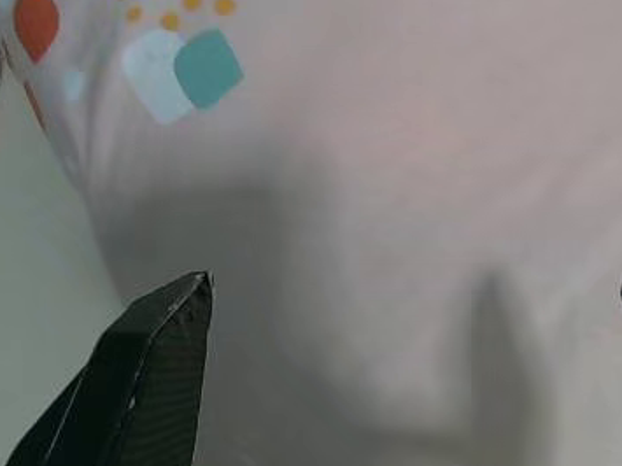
front-most of the point at <570, 32>, the point at <442, 337>: the point at <442, 337>
the point at <247, 39> vs the point at <554, 214> nearer: the point at <554, 214>
the point at <482, 90> distance to camera: 8 inches
the point at <507, 361> depth estimate: 7 inches
the point at <72, 289> z distance from camera: 14 inches
point-to-point distance the point at <554, 214>–the point at <247, 39>: 4 inches
the point at <72, 289> distance from the point at <442, 337>: 9 inches
